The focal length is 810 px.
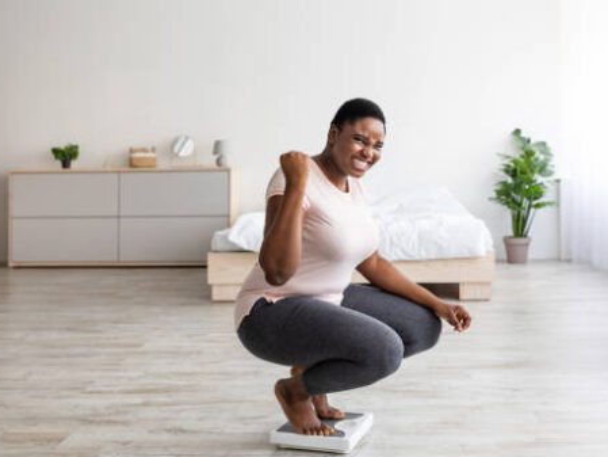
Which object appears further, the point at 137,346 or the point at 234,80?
the point at 234,80

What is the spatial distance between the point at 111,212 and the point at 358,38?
243 cm

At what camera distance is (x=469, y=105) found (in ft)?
21.7

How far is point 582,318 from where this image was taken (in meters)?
4.02

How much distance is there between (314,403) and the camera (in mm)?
2357

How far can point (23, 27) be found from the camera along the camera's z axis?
22.5ft

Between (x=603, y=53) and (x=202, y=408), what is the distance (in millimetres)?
4130

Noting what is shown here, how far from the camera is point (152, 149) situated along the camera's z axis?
6728 mm

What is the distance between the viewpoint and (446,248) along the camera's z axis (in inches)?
180

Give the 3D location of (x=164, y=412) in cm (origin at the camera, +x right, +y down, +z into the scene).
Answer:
(-43, 57, 254)

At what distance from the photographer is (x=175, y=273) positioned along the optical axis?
604 cm

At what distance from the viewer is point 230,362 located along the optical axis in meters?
3.19

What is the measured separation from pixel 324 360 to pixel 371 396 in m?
0.71

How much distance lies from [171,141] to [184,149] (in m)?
0.21

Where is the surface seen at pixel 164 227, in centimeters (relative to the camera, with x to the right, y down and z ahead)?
(-109, -1, 638)

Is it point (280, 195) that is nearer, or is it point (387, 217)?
point (280, 195)

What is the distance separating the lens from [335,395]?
2.70m

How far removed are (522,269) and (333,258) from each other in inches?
166

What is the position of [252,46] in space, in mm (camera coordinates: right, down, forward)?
(-426, -1503, 6723)

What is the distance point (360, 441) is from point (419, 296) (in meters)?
0.43

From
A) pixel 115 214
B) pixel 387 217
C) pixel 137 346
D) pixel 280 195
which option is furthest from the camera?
pixel 115 214

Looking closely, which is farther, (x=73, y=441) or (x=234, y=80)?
(x=234, y=80)

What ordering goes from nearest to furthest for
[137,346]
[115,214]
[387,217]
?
[137,346]
[387,217]
[115,214]
